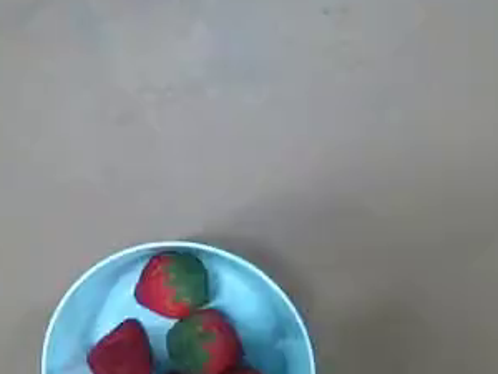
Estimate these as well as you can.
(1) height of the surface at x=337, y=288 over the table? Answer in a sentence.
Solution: Its height is 0.0 inches.
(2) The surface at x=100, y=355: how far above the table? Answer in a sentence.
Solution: It's 0.9 inches up.
